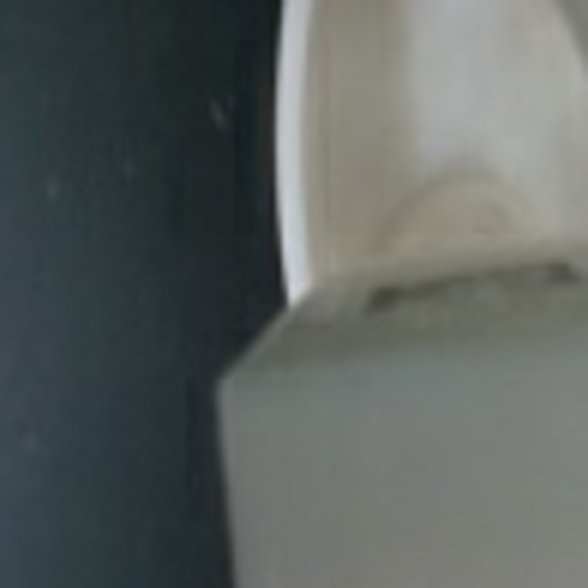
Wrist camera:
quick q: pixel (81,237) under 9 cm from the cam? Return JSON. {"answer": false}
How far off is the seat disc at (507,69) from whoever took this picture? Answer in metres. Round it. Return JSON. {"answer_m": 0.14}
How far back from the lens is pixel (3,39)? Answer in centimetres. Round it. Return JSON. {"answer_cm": 15}
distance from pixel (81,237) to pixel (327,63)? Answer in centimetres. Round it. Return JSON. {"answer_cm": 5}
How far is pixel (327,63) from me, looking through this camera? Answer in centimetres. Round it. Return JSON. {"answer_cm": 14}
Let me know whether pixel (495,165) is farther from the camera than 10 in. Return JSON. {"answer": false}
